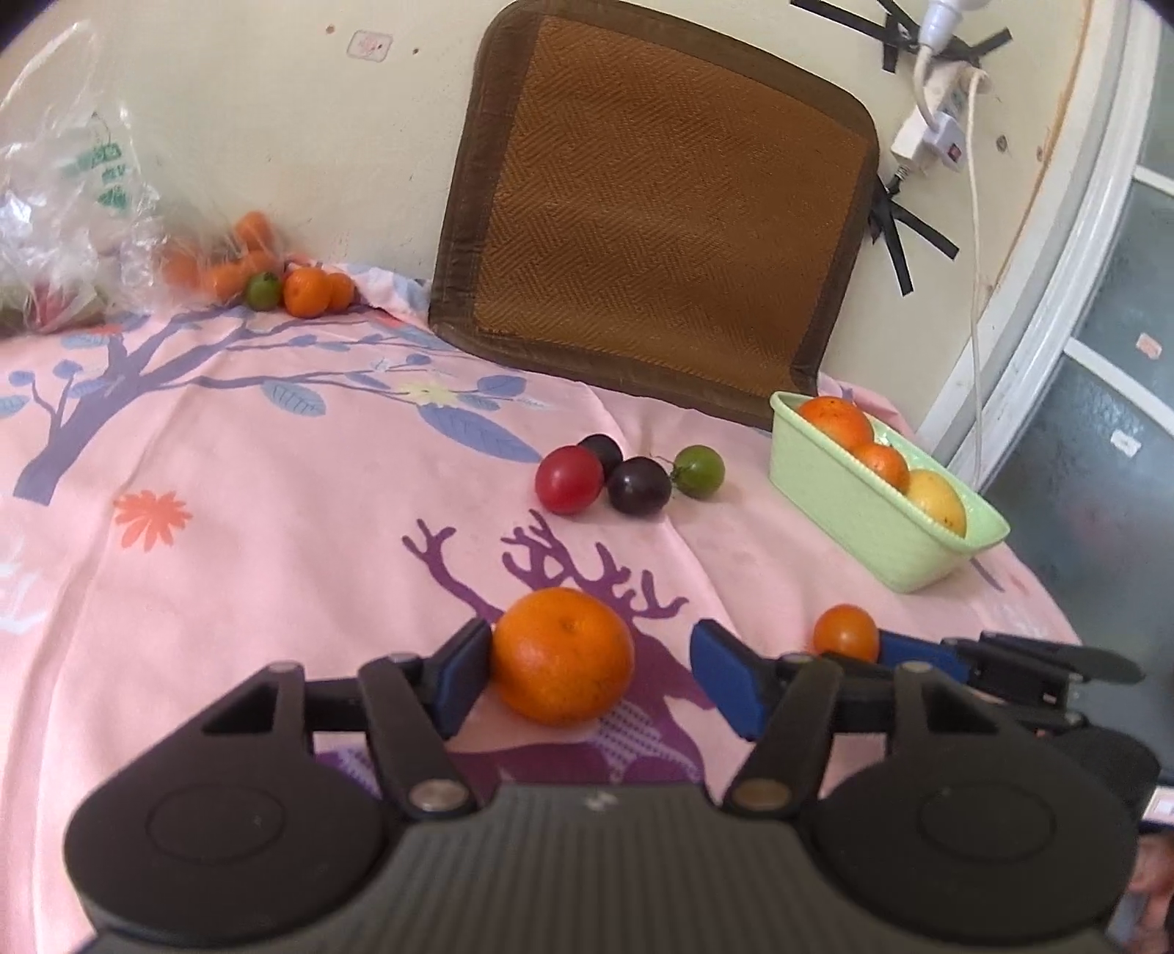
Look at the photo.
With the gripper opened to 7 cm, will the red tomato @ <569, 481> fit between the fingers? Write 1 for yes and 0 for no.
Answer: 1
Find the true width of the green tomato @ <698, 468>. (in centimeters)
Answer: 2.9 cm.
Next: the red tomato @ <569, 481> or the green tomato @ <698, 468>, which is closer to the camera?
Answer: The red tomato.
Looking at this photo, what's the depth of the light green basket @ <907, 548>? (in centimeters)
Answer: 27.5 cm.
